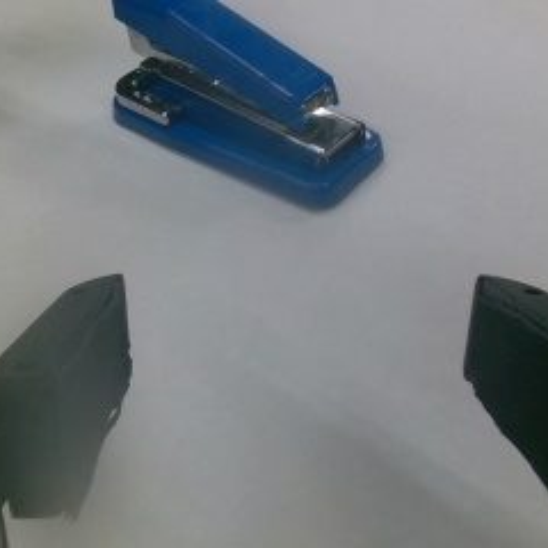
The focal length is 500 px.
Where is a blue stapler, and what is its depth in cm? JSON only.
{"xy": [224, 97], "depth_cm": 21.2}
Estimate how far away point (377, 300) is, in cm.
16.5
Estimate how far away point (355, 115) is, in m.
0.236
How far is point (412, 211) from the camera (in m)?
0.191
